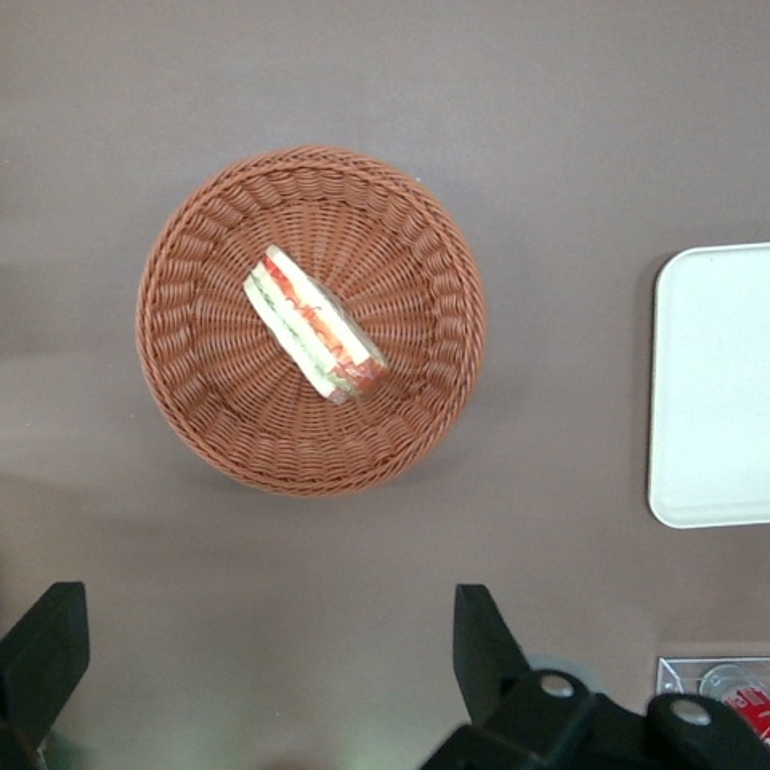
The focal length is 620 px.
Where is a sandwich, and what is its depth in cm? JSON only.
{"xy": [316, 324], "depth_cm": 46.8}
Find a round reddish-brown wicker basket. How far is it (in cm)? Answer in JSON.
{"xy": [196, 392], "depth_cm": 56.6}
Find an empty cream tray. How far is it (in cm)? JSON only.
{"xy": [743, 385], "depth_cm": 57.7}
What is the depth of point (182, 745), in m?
0.677
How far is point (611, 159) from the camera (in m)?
0.540
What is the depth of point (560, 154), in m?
0.540
